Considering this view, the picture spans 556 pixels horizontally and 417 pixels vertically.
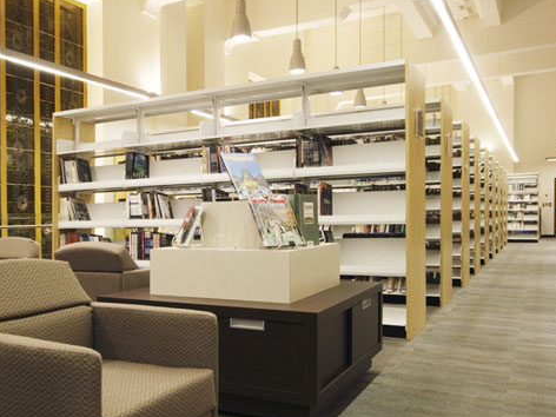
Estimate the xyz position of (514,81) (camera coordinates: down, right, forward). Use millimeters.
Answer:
(-4288, 7790, 21333)

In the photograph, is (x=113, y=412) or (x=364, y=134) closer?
(x=113, y=412)

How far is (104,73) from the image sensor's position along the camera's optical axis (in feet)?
28.5

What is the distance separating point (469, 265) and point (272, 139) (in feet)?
14.1

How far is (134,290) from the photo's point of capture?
141 inches

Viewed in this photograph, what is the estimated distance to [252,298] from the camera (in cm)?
297

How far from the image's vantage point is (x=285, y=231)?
10.5ft

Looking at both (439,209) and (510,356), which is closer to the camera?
(510,356)

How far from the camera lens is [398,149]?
5004 mm

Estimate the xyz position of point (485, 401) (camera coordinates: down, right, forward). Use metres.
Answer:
(1.03, 1.08, 3.33)

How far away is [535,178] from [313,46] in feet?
36.6

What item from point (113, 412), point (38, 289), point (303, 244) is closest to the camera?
point (113, 412)

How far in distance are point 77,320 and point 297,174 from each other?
3234 millimetres

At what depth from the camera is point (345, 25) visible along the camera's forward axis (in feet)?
45.9

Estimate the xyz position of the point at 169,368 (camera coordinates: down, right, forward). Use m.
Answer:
(0.55, -0.39, 1.99)

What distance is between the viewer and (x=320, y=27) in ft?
46.9

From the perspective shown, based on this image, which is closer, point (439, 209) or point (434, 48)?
point (439, 209)

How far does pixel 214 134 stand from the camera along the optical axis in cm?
541

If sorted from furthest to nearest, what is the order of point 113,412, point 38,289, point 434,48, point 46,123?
1. point 434,48
2. point 46,123
3. point 38,289
4. point 113,412

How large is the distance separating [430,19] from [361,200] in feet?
23.8

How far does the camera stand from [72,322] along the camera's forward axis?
6.63ft

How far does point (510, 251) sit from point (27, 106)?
12.3m

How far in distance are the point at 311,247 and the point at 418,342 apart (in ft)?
6.33
